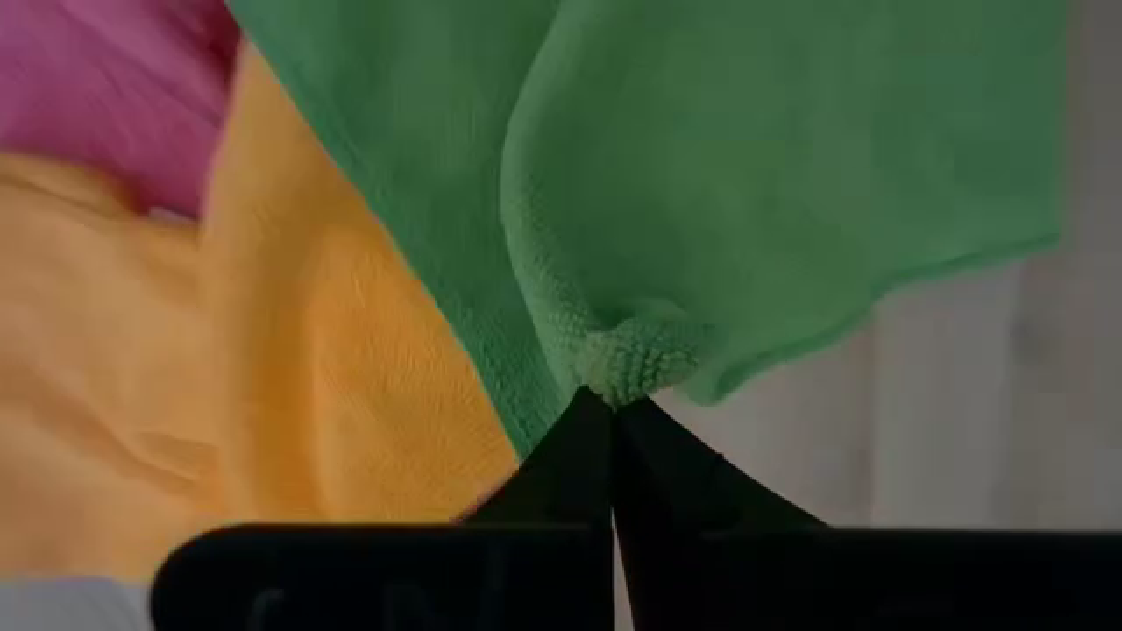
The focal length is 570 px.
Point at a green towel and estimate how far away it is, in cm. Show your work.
Position in the image: (660, 174)
Edge pixels: (386, 226), (1056, 226)
Size in the image = 1056 - 386 = 670 px
Actual size ~ 18.4 cm
Depth = focal length * actual size / size in the image = 570 * 18.4 / 670 = 15.7 cm
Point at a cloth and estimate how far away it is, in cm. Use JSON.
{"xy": [114, 63], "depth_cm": 15.0}
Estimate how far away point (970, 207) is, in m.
0.155
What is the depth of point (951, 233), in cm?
15.8
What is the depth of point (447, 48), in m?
0.134
